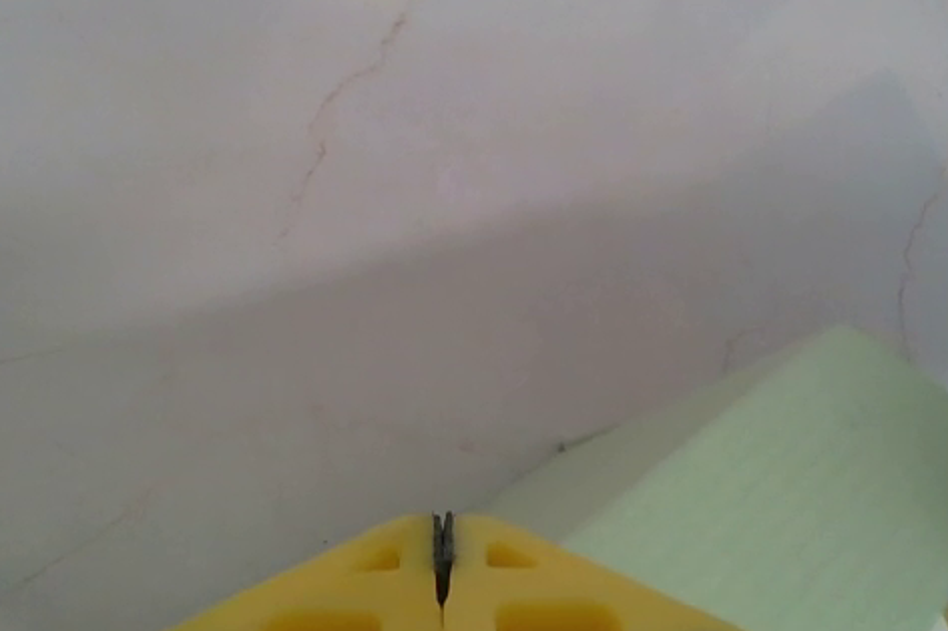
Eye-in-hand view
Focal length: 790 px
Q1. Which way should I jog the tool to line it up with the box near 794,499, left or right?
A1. right

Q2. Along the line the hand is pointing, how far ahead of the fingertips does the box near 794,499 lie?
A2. about 0.027 m

